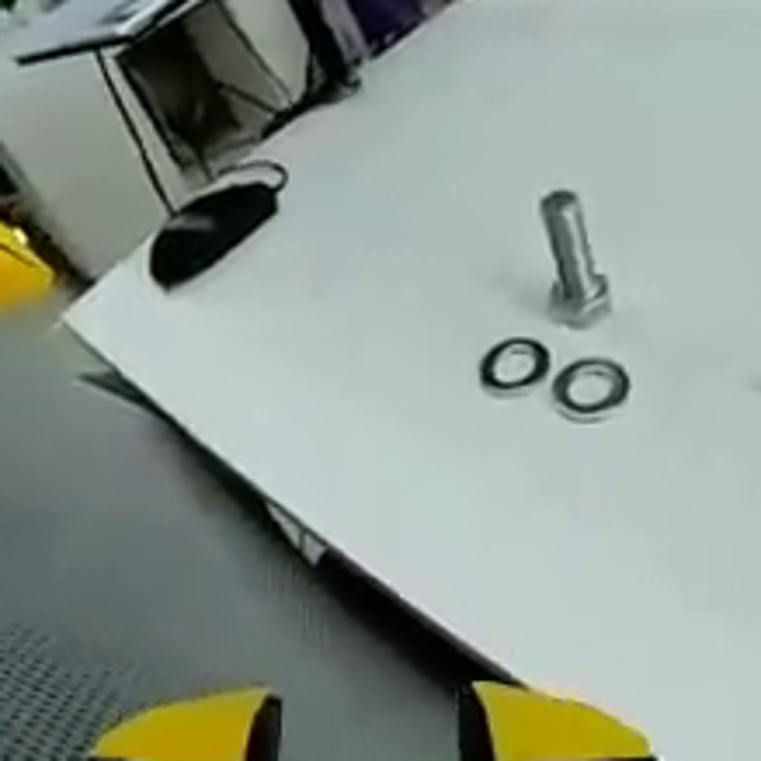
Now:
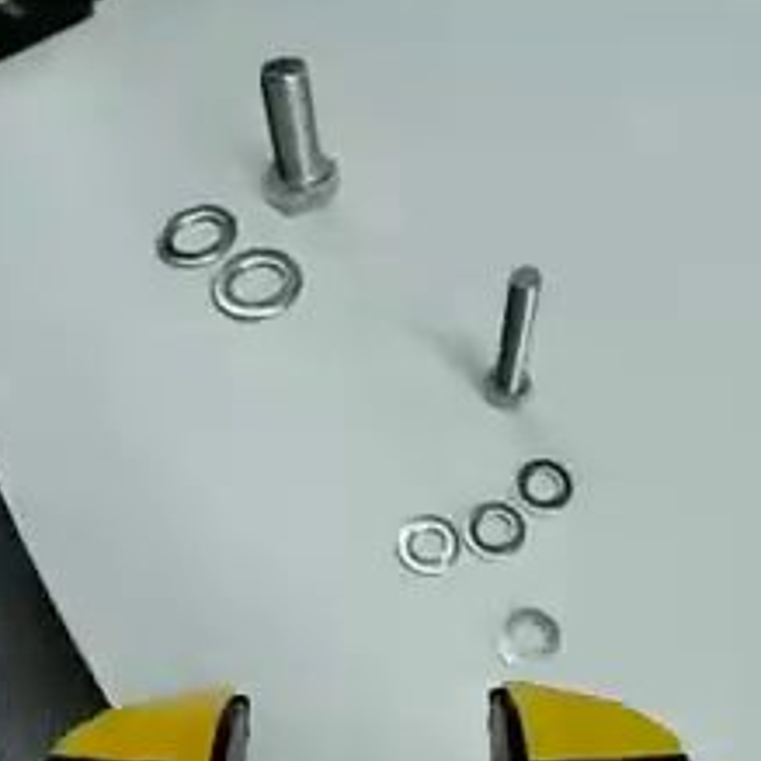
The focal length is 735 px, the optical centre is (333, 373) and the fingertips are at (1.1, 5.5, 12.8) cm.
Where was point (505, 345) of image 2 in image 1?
out of view
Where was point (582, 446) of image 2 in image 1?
out of view
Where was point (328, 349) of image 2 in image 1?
[671, 421]
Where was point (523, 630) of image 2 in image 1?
out of view
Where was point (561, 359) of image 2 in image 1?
out of view
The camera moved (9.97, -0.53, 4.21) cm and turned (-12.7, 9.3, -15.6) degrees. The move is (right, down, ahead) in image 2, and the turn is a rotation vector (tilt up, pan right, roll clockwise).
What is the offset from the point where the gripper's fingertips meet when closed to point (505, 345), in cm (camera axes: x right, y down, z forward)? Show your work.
In image 1: out of view, so can't triangulate
Depth by eye ≈ 23.0 cm
Right of the camera = (x - centre x) · depth / focal length = (505 - 333) · 23.0 / 735 = 5.4 cm
Down from the camera = (y - centre y) · depth / focal length = (345 - 373) · 23.0 / 735 = -0.9 cm
Offset = (right, down, depth) - fingertips = (5.4, -0.9, 23.0) - (1.1, 5.5, 12.8) = (4.3, -6.4, 10.2) cm
Between the fingers? no
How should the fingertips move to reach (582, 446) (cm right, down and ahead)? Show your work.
In image 1: out of view, so can't triangulate
Depth by eye ≈ 23.9 cm
Right of the camera ≈ 8.4 cm
Down from the camera ≈ 2.5 cm
Offset = (right, down, depth) - fingertips = (8.4, 2.5, 23.9) - (1.1, 5.5, 12.8) = (7.3, -3.0, 11.1) cm
Between the fingers? no
